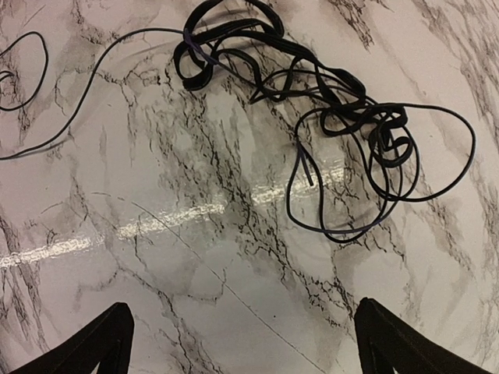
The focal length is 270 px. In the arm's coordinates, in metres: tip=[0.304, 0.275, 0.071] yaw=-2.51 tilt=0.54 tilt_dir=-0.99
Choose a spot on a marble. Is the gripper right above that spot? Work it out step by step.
Marble: pixel (153, 210)
Spot straight below the gripper: (242, 280)
Gap right in the image ≈ -0.054 m
Gap up in the image ≈ 0.042 m
Image right, in the arm's axes = (cos(yaw), sin(yaw)) = (cos(-2.51), sin(-2.51)) = (-0.807, -0.590)
Image up, in the arm's axes = (-sin(yaw), cos(yaw)) = (0.590, -0.807)
Move = gap right · image right + gap up · image up = -0.054 · (-0.807, -0.590) + 0.042 · (0.590, -0.807) = (0.068, -0.002) m
Goal = tip + move = (0.304, 0.275) + (0.068, -0.002) = (0.372, 0.273) m
Length of the move = √(0.068² + (-0.002)²) = 0.068 m
Lined up (within 0.02 m)? 0.068 ≥ 0.02, so no
